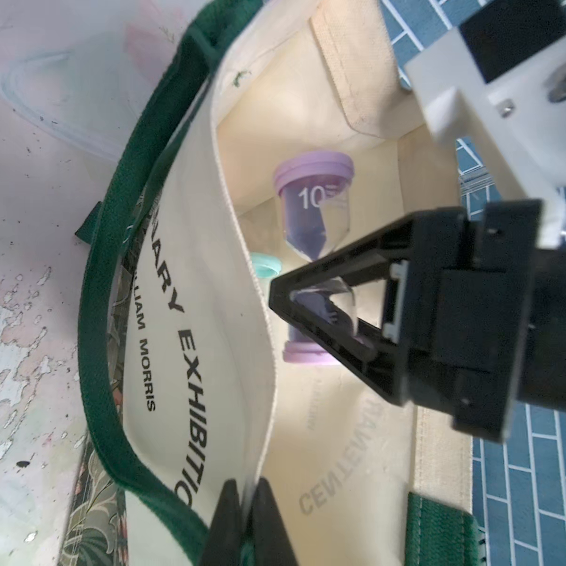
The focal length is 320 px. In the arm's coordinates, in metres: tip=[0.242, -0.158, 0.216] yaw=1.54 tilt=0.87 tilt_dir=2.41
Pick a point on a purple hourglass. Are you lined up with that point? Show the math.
Purple hourglass: at (313, 196)
Spot straight below the gripper: (94, 393)
Gap right in the picture ≈ 0.065 m
Gap up in the picture ≈ 0.111 m
Picture right, in the arm's axes = (cos(yaw), sin(yaw)) = (cos(1.54), sin(1.54)) = (0.031, 1.000)
Picture up, in the arm's axes = (-sin(yaw), cos(yaw)) = (-1.000, 0.031)
Move = gap right × picture right + gap up × picture up = 0.065 × (0.031, 1.000) + 0.111 × (-1.000, 0.031) = (-0.109, 0.068) m
New position = tip + move = (0.242, -0.158) + (-0.109, 0.068) = (0.133, -0.090) m
Distance to move = √((-0.109)² + 0.068²) = 0.128 m
Lined up (within 0.02 m)? 0.128 ≥ 0.02, so no
